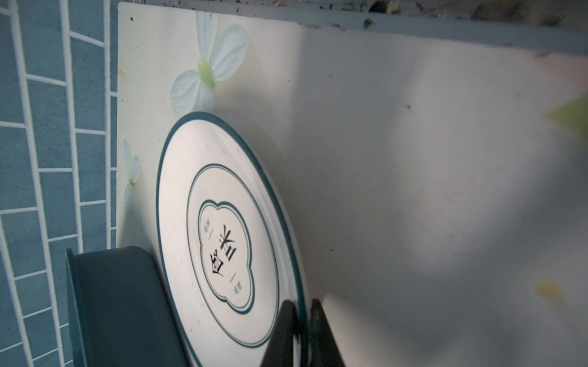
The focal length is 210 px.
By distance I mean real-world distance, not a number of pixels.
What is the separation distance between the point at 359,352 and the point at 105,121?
468mm

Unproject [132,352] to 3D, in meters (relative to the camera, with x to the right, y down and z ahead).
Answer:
(-0.161, 0.145, 0.198)

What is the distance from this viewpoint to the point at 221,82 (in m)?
0.147

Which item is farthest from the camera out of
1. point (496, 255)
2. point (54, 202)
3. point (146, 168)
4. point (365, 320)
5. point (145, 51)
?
point (54, 202)

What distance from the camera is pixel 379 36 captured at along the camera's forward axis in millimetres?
80

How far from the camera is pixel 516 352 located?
62mm

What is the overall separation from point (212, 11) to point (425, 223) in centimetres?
18.8

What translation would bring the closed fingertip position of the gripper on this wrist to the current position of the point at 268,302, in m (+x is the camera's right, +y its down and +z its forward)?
(-0.017, 0.013, 0.032)

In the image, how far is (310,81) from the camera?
0.100m

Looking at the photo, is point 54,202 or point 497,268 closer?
point 497,268

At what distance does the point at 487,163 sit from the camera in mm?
63

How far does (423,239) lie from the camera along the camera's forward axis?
0.075 meters

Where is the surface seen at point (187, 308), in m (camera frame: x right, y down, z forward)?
(-0.106, 0.104, 0.196)

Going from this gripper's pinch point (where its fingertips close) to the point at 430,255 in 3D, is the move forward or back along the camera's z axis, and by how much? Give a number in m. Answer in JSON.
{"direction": "back", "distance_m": 0.020}

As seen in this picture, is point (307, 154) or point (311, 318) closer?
point (311, 318)

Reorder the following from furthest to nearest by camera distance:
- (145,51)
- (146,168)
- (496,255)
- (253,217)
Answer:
(146,168) → (145,51) → (253,217) → (496,255)

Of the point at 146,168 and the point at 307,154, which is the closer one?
the point at 307,154

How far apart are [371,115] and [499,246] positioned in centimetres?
5.8

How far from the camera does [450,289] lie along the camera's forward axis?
0.071m

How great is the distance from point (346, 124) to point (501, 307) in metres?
0.078

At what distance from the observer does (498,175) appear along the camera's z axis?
6.2 centimetres

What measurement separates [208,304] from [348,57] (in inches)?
7.63

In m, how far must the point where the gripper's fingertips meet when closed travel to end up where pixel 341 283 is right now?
0.023

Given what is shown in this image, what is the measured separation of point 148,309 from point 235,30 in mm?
270

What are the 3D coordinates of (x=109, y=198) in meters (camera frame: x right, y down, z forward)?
(-0.366, 0.012, 0.398)

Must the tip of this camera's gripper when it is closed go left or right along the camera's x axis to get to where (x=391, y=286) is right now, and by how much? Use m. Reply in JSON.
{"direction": "right", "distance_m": 0.038}

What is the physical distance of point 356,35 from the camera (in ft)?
0.279
